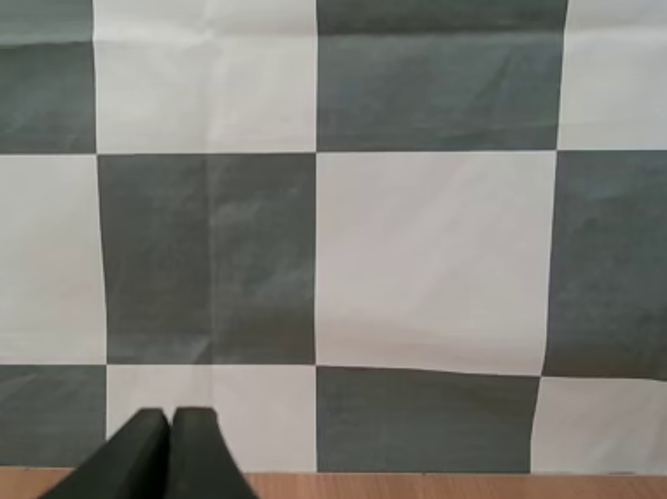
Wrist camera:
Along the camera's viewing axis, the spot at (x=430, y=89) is 459 millimetres out.
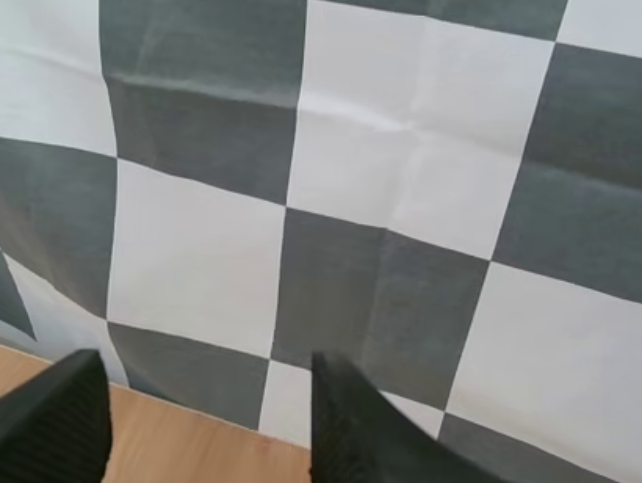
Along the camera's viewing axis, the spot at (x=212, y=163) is 472 millimetres out.
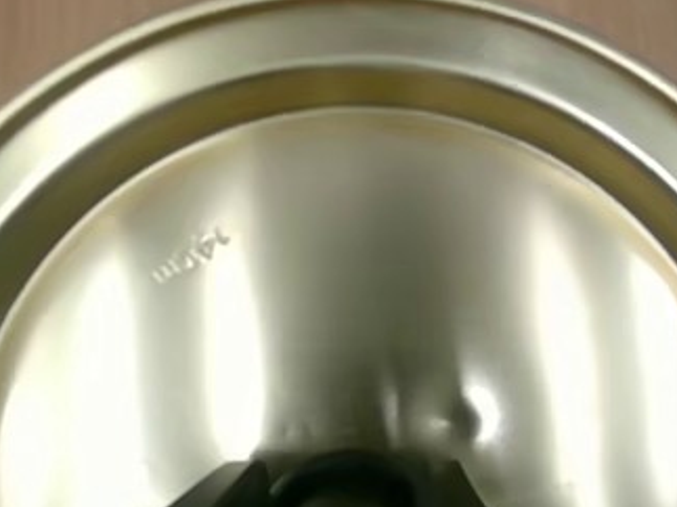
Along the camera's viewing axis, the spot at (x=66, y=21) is 339 millimetres out.
